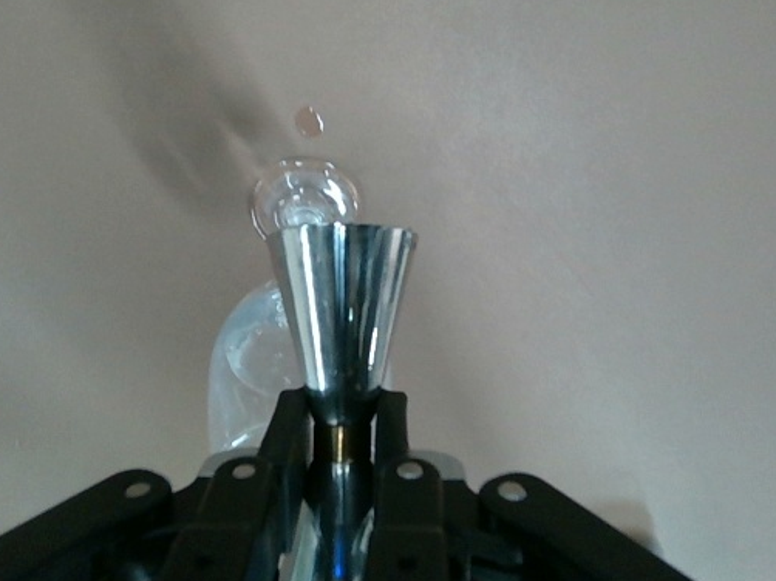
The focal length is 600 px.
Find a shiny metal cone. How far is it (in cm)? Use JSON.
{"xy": [340, 272], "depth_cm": 13.9}
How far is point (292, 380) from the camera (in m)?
0.259
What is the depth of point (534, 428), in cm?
51.3
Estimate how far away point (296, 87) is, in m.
0.338
